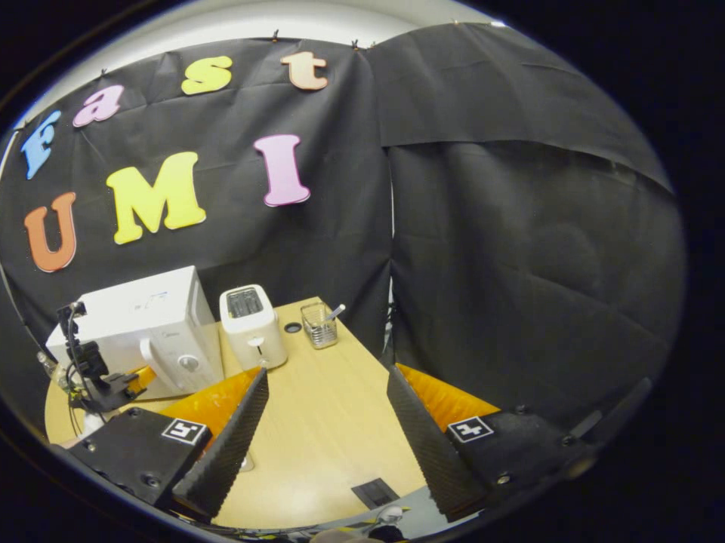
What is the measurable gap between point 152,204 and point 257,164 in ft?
1.356

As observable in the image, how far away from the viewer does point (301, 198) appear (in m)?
0.802

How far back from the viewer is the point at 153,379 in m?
0.321

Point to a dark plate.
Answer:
(371,491)

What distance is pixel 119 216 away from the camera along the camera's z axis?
47.5cm

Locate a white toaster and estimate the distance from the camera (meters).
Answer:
[251, 323], 0.452 meters

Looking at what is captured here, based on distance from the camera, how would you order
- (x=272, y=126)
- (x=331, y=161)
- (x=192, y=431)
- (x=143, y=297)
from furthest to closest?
(x=331, y=161) > (x=272, y=126) > (x=143, y=297) > (x=192, y=431)

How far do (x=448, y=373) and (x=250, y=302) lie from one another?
829 millimetres

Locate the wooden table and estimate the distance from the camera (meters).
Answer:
(316,430), 0.354 meters

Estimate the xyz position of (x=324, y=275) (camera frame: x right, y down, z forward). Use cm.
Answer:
(-15.2, 1.9, 94.9)

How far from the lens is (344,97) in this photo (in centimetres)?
73.4

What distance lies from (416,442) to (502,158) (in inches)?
27.00

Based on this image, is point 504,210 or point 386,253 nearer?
point 504,210

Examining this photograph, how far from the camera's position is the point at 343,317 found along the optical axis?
1064 millimetres

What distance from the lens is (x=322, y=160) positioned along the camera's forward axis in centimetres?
80.4

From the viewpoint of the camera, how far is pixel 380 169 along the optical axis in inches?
34.47

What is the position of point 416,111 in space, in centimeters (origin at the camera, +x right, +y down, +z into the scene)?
(22.0, -62.2, 64.0)

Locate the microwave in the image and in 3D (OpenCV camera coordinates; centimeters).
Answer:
(141,323), at (-39.1, 10.8, 28.3)

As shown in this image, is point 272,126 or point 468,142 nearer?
point 468,142

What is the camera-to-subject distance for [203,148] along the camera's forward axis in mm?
593

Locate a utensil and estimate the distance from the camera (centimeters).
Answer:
(319, 325), 57.5 centimeters

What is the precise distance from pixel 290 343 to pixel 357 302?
1.656 feet
